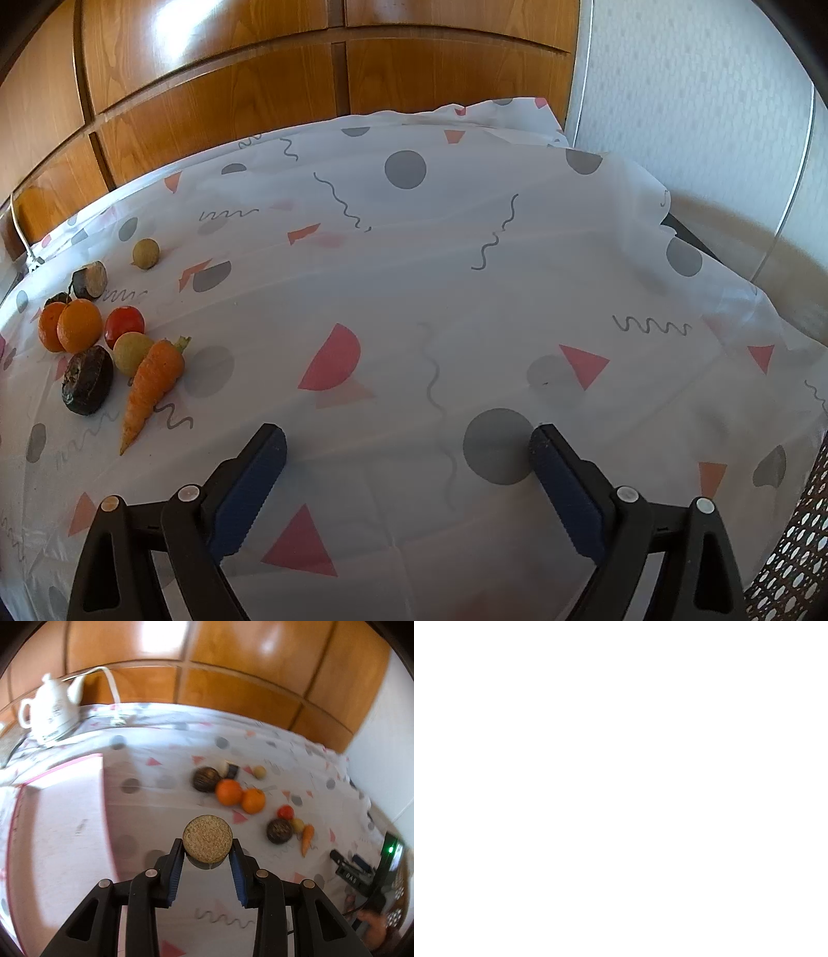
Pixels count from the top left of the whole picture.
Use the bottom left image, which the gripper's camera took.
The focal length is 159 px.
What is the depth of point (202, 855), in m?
0.097
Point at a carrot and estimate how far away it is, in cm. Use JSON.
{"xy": [307, 835], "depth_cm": 21.7}
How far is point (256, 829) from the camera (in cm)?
22.1
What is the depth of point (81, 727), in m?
0.292
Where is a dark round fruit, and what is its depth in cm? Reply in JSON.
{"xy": [205, 779], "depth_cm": 23.1}
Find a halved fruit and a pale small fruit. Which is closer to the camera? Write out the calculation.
Halved fruit: at (208, 841), depth ≈ 10.3 cm
Pale small fruit: at (297, 824), depth ≈ 22.2 cm
Compare the depths: 10.3 < 22.2
Closer: halved fruit
